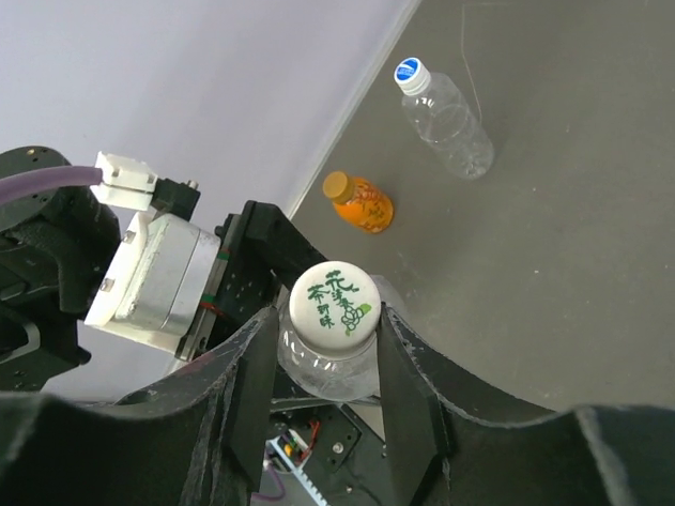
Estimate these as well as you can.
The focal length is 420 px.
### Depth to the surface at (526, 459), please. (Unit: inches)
The surface at (526, 459) sits about 1.7 in away.

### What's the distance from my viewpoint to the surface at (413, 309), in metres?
About 0.574 m.

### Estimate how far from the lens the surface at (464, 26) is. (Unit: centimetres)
The camera is 66.3 cm from the surface at (464, 26).

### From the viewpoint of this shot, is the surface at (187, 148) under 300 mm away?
No

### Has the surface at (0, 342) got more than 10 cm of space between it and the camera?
Yes

